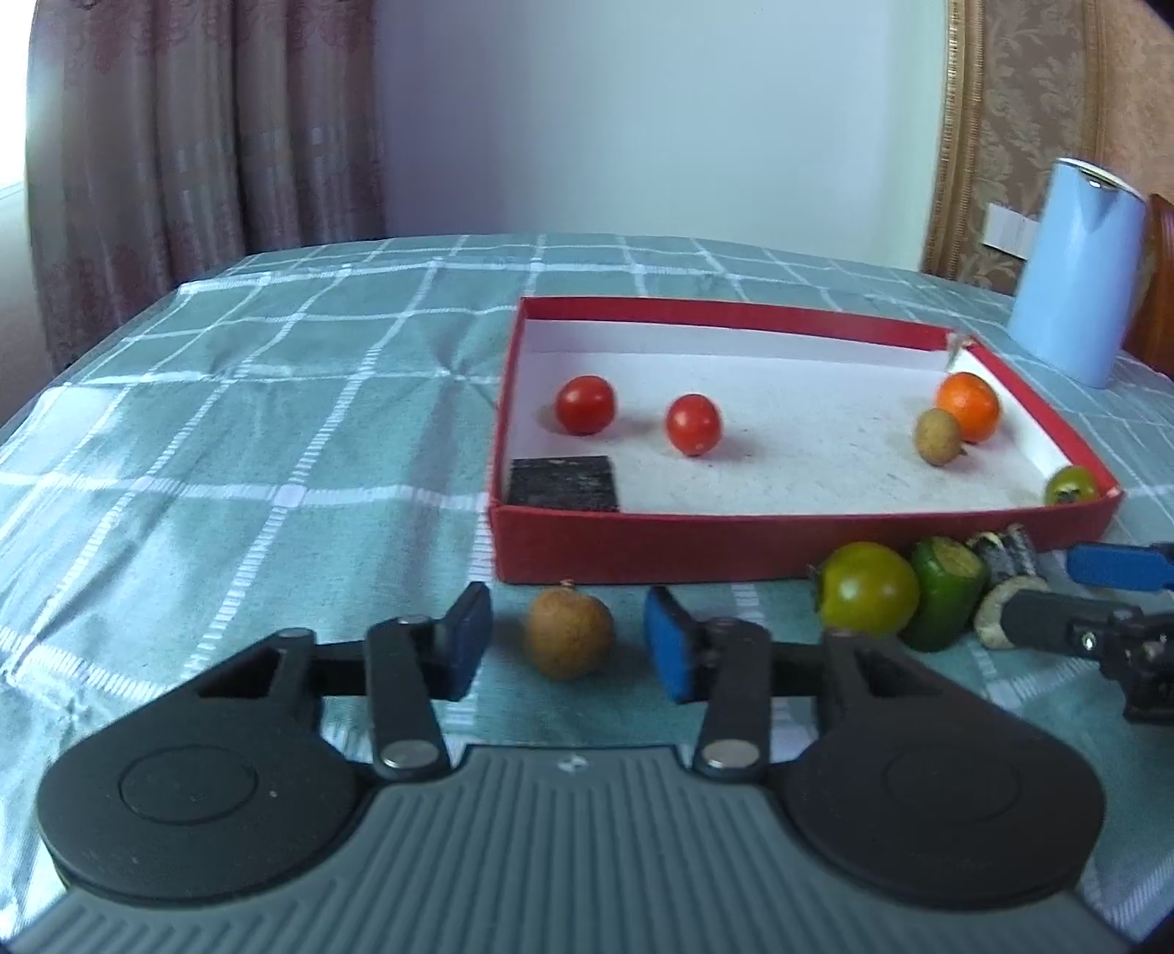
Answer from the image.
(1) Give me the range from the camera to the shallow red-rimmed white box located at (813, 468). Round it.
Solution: Maybe 24 cm.
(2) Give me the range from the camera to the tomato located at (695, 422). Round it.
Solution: Maybe 23 cm.
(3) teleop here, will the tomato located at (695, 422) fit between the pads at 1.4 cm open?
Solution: No
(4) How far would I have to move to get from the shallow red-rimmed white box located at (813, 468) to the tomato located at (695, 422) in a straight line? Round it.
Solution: approx 6 cm
